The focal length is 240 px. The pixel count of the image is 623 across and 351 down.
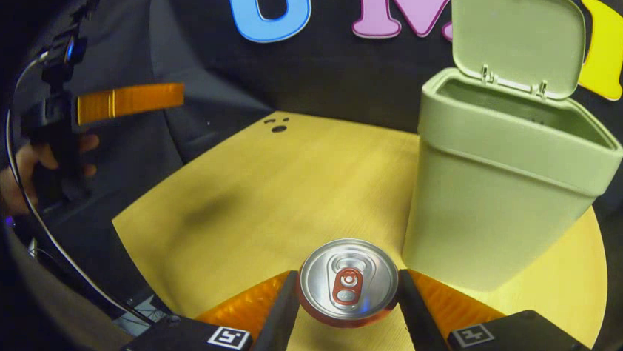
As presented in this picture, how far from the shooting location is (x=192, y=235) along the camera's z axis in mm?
419

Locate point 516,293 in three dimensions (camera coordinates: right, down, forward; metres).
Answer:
(0.289, 0.200, 0.203)

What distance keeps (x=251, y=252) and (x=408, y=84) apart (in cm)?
53.8

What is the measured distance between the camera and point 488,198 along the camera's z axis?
0.151m

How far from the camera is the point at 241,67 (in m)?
0.750

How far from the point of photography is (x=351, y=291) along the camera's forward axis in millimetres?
115

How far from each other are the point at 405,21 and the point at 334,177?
426 mm

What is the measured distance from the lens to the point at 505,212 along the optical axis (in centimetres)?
14.5

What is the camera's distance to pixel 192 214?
47.5 centimetres

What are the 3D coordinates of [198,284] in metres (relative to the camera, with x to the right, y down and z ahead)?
(-0.195, 0.201, 0.324)

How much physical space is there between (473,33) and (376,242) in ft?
1.272

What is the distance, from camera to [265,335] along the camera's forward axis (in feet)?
0.244

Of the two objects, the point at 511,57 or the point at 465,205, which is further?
the point at 511,57

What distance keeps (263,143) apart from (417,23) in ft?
1.824

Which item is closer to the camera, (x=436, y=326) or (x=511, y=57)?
(x=436, y=326)

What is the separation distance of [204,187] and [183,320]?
52.9 cm

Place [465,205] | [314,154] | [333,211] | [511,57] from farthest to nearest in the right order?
[314,154]
[333,211]
[511,57]
[465,205]

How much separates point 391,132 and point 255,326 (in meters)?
0.662

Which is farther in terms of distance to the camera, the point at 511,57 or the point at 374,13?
the point at 374,13

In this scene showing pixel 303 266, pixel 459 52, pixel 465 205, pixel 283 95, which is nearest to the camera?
pixel 303 266

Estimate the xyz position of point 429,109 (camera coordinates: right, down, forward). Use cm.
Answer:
(8.7, -5.7, 15.7)

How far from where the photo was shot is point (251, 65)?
0.719 m

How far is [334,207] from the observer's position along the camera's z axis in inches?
17.19
